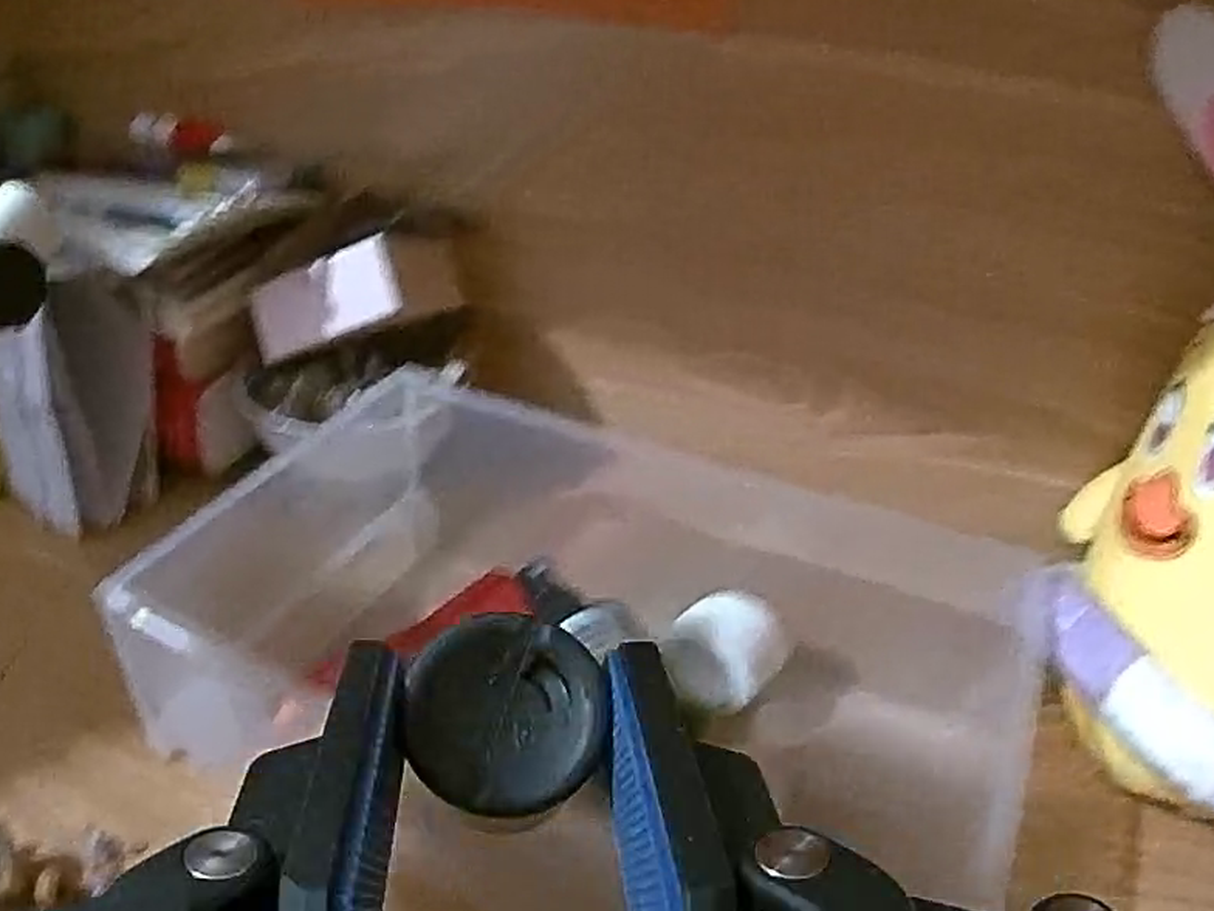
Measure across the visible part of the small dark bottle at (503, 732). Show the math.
Real size ≈ 2.5 cm
Opposite edges: (495, 821), (516, 612)
Size in the image = √((516 - 495)² + (821 - 612)²) = 210 px
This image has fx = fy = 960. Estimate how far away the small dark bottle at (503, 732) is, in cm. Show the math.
Depth = focal length · real size / size in the image = 960 · 2.5 / 210 = 11.4 cm
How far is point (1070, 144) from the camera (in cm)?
30.8
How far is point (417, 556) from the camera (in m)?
0.402
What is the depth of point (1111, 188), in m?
0.307
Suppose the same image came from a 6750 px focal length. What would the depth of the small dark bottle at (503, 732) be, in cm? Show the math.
Depth = focal length · real size / size in the image = 6750 · 2.5 / 210 = 80.4 cm
